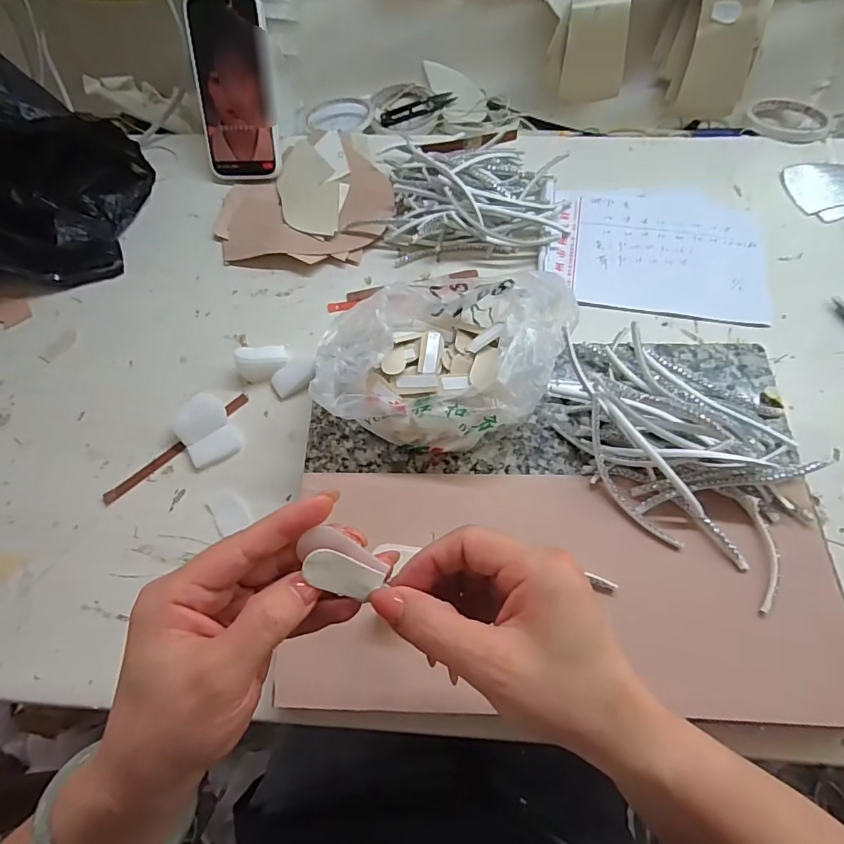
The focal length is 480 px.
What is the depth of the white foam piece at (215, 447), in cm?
41.2
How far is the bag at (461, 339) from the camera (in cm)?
37.4
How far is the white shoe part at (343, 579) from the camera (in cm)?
22.0
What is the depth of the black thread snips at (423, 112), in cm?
60.8
